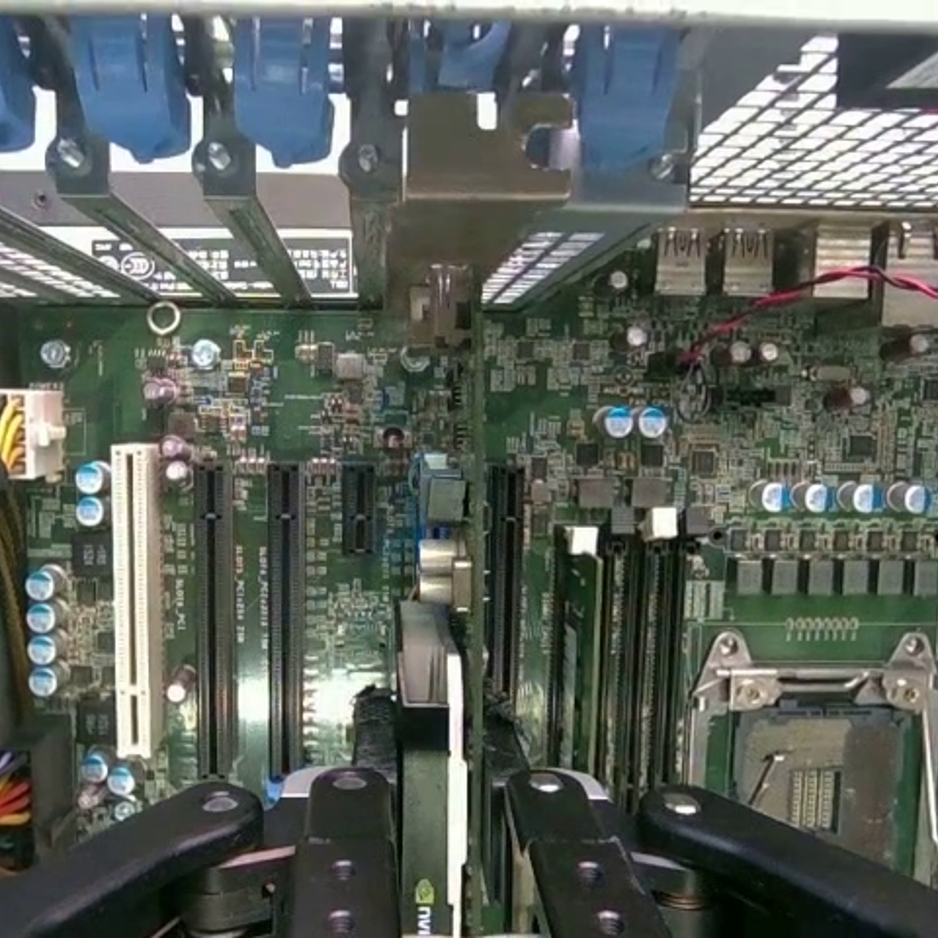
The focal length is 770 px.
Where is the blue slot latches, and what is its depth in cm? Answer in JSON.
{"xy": [282, 81], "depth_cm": 9.1}
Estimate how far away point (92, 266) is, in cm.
16.2
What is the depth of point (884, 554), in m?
0.222
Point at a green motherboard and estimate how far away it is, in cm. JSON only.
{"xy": [333, 391], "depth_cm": 21.6}
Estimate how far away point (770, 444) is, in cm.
21.9
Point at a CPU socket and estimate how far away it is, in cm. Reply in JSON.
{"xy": [810, 733], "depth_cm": 22.4}
